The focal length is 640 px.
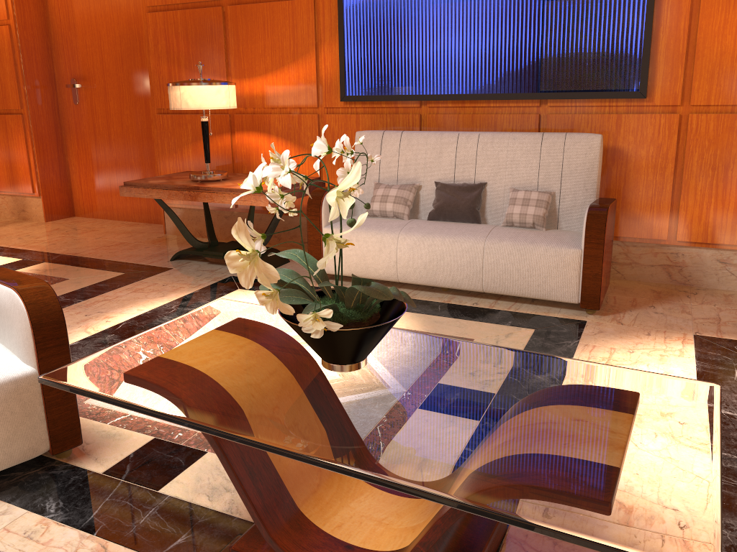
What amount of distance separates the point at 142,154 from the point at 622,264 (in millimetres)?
4318

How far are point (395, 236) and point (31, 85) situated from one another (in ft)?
13.9

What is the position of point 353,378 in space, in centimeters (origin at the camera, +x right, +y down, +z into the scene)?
(-4, 32, 161)

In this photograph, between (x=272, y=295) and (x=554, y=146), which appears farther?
(x=554, y=146)

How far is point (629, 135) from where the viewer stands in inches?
151

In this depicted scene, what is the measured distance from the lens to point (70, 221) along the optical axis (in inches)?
249

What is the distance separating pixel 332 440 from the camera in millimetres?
1323

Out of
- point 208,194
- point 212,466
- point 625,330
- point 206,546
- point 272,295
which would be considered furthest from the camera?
point 208,194

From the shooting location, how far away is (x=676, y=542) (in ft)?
3.31

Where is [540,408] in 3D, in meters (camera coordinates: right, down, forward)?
(0.39, 0.36, 1.44)

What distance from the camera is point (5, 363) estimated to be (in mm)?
2042

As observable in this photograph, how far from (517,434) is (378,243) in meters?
2.59

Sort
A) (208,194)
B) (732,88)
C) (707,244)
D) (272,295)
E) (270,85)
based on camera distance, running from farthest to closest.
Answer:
(270,85) → (208,194) → (707,244) → (732,88) → (272,295)

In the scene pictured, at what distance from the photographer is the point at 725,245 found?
3.76 metres

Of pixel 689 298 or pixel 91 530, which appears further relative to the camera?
pixel 689 298

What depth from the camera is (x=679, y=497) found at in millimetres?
1120

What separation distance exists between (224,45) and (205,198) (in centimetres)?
142

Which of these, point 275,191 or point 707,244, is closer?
point 275,191

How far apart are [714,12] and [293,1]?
2.70 m

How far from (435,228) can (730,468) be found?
2.10 m

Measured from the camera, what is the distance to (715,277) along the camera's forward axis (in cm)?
385

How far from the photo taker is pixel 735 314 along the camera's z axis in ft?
11.2

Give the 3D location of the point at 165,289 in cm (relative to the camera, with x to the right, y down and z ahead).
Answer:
(-129, 25, 404)
